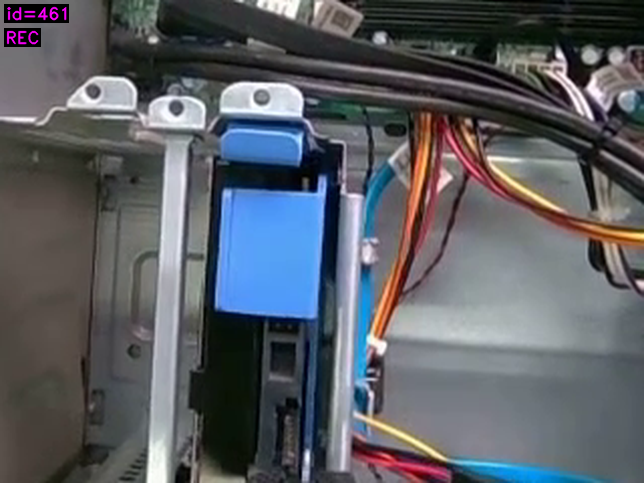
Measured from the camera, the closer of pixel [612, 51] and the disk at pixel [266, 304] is the disk at pixel [266, 304].
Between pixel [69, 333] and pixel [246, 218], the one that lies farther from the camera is pixel [69, 333].
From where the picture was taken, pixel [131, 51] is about twenty-seven centimetres away.
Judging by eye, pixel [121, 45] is twenty-eight centimetres from the camera.
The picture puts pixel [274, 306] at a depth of seventeen centimetres.
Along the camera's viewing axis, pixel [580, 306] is thirty-two centimetres out.
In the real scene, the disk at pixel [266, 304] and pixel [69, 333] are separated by fifteen centimetres, point to point.
